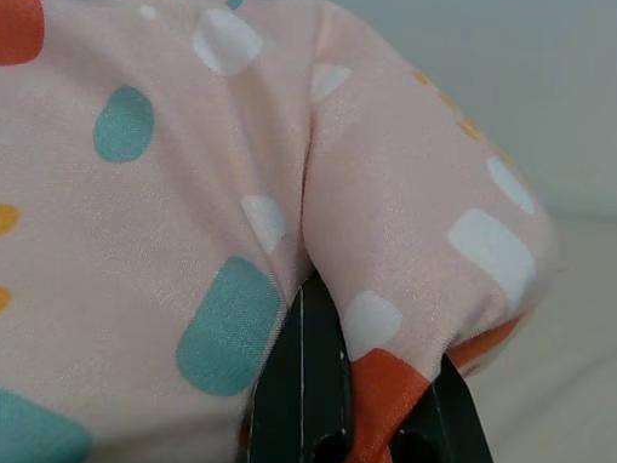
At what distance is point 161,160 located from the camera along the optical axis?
9.4 centimetres

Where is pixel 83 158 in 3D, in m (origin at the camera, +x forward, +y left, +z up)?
(0.090, 0.042, 0.014)

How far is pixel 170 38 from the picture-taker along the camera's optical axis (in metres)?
0.108

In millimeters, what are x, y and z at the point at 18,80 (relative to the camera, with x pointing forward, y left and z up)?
(96, 58, 30)

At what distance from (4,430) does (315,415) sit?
0.132ft

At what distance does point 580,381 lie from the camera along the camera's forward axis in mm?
520

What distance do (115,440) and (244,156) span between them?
0.191 feet

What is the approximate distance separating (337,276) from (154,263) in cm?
3.2

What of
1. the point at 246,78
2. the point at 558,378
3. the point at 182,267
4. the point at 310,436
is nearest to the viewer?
the point at 310,436

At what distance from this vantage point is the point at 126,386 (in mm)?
72

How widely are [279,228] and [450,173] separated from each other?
0.121 ft

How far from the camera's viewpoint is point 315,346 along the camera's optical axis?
0.265ft

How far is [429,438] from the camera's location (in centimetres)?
6.6

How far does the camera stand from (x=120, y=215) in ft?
0.284

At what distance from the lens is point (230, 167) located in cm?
10.1

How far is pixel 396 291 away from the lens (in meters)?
0.077

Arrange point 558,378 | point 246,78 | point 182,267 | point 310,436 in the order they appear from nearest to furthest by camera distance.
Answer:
point 310,436, point 182,267, point 246,78, point 558,378

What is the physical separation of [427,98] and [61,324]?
91mm

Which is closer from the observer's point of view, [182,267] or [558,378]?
[182,267]

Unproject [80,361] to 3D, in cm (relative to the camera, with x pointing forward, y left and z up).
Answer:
(7.0, 3.3, -1.9)

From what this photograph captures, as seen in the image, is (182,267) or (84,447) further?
(182,267)

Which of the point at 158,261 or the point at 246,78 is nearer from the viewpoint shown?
the point at 158,261

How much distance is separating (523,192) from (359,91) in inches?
1.68
